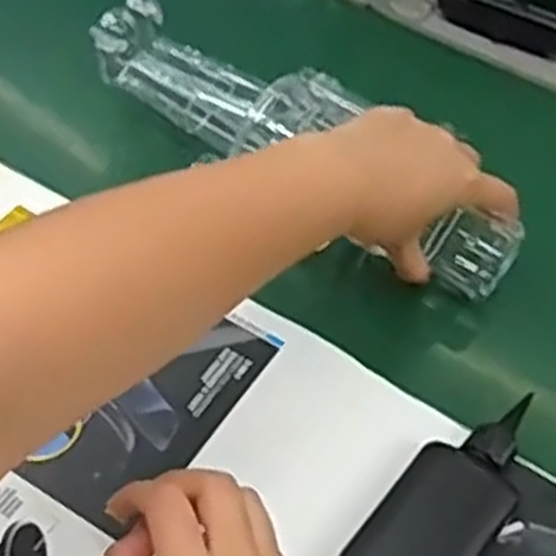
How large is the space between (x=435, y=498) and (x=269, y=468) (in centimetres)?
8.7

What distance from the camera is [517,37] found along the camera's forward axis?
73.5 cm

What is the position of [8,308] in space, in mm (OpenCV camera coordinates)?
(-94, 11, 330)

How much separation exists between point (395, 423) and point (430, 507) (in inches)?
2.08

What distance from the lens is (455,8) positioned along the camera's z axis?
75.3cm

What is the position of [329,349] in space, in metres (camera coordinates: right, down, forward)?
(0.030, 0.041, 0.540)

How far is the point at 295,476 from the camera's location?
486 mm

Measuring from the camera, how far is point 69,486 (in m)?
0.481

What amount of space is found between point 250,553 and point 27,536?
0.467 feet

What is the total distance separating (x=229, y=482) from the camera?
15.61 inches

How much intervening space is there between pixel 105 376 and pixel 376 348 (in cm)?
27.2

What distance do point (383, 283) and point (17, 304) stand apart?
0.321m

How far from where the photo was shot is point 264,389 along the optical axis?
0.520 meters

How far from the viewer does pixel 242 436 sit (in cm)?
50.1

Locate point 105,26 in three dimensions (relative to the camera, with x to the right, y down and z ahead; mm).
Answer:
(-111, -160, 618)

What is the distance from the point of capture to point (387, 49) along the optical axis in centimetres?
80.3

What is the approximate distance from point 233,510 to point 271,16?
23.86 inches

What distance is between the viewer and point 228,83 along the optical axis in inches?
25.03
